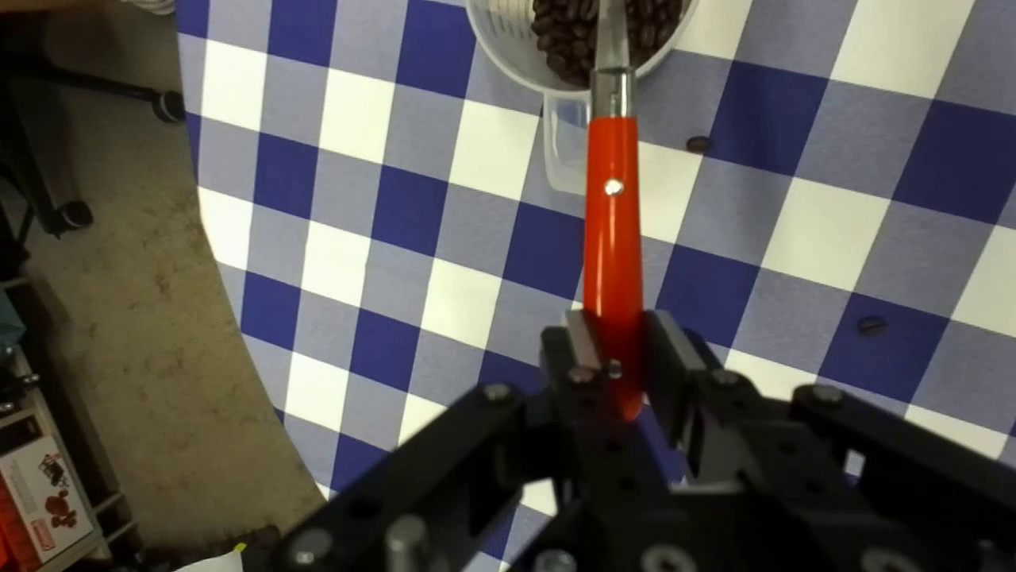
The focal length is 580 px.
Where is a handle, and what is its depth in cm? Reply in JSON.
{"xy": [612, 288], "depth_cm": 16.8}
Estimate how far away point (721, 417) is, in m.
0.113
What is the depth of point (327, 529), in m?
0.083
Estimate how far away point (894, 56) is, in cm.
24.3
